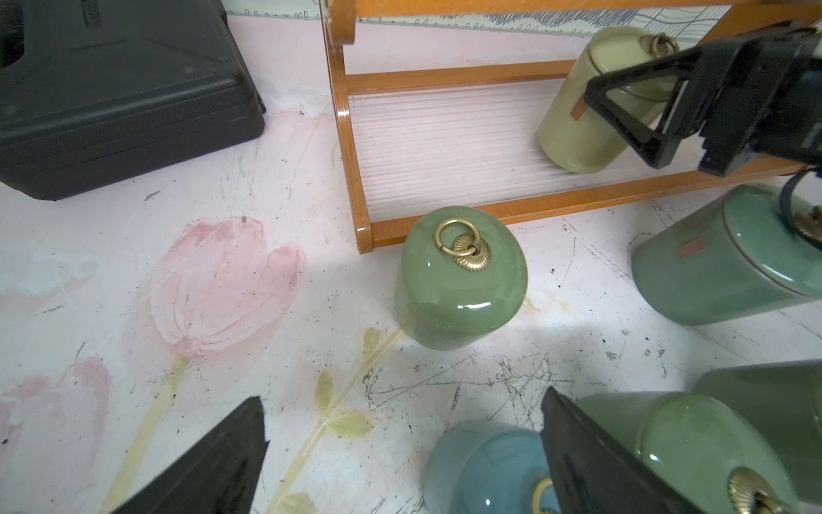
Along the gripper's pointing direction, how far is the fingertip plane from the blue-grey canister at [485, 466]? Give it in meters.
0.009 meters
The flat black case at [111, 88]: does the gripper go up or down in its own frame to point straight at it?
Up
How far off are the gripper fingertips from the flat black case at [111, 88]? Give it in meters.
0.295 meters
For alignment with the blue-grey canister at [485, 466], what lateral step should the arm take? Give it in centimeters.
Right: 3.5 centimeters
